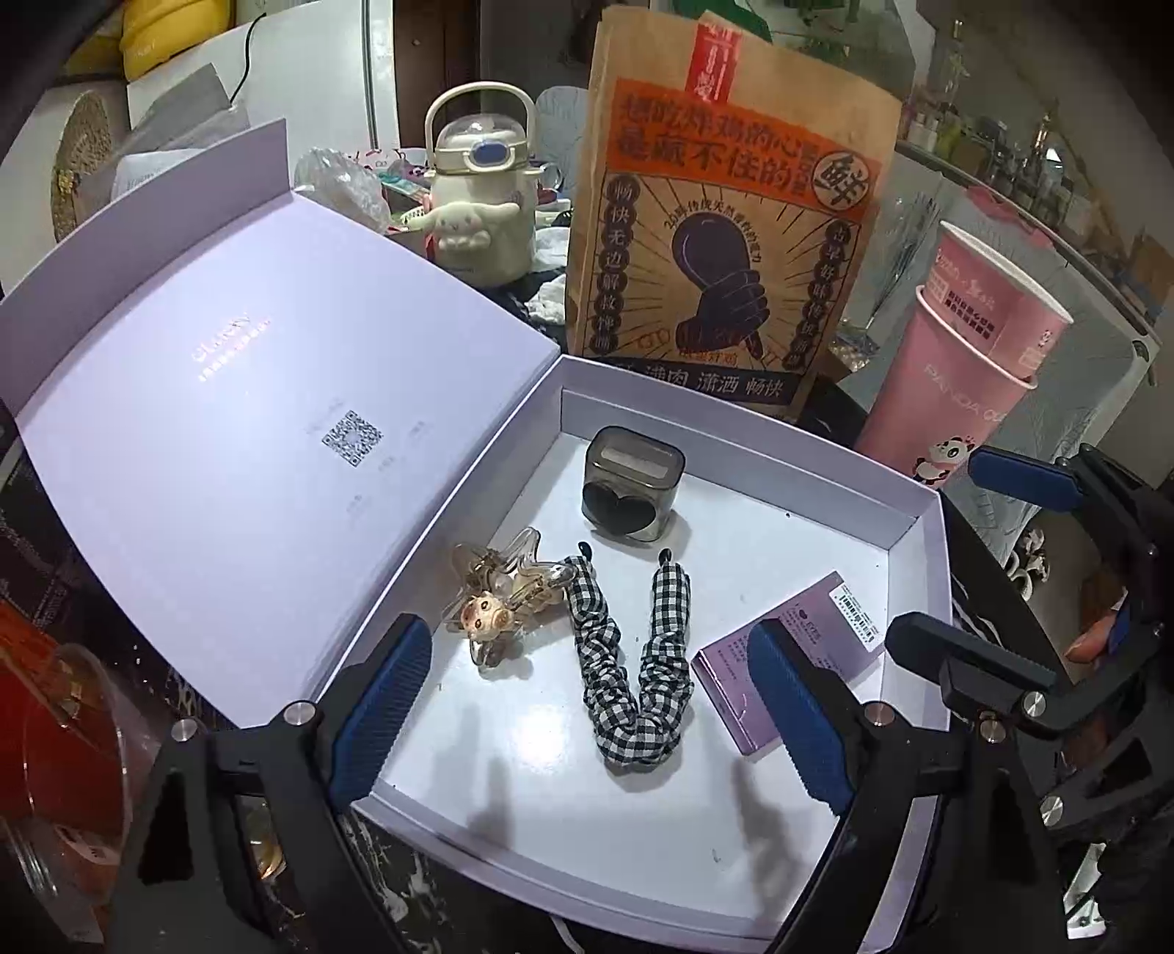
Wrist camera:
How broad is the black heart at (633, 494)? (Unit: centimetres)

4.2 cm

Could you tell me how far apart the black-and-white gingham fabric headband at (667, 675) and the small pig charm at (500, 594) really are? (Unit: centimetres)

7.3 cm

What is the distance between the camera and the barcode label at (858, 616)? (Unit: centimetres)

18.6 cm

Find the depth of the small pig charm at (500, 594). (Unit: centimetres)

17.5 cm

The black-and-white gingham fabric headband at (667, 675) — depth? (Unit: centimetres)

16.2 cm

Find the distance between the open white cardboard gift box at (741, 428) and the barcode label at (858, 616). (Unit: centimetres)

11.2 cm

